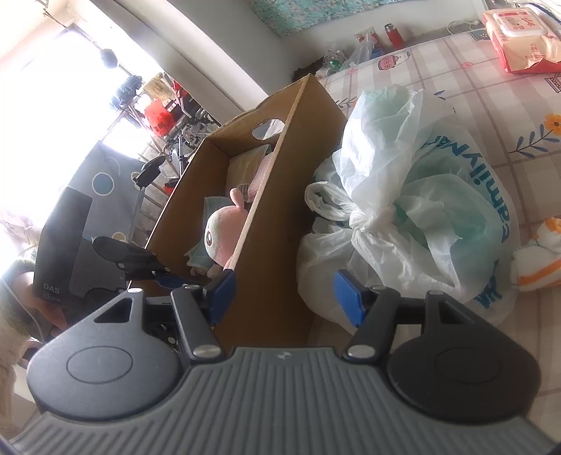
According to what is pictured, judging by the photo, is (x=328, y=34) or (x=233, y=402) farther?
(x=328, y=34)

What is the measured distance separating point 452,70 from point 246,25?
1650 mm

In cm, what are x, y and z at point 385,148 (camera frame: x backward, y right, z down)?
(-17.8, 7.3, -4.9)

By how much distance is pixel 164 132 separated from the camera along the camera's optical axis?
1.937 metres

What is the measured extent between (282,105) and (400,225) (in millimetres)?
317

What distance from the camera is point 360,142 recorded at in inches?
7.72

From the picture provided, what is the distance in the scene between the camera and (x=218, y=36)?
1290 millimetres

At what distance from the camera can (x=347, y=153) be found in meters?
0.210

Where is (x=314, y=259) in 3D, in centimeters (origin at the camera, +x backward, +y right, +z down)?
(-20.9, 2.4, 3.5)

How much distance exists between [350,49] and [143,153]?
2.083 metres

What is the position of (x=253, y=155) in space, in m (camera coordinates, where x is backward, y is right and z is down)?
(-0.497, -0.060, -0.117)

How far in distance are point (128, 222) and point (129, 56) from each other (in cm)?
175.5

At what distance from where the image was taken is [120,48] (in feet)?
6.105

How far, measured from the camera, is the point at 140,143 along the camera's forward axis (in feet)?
7.507

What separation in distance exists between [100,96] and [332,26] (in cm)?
221.4

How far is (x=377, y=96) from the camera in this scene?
216mm

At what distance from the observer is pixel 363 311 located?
8.8 centimetres

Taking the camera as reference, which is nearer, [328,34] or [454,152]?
[454,152]

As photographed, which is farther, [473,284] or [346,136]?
[346,136]

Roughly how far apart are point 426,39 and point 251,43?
3.793ft

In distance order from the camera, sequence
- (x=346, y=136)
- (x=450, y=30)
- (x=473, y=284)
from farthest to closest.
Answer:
(x=450, y=30), (x=346, y=136), (x=473, y=284)

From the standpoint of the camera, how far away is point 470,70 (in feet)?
0.952

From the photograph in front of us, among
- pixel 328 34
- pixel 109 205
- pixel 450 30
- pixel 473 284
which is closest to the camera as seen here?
pixel 473 284
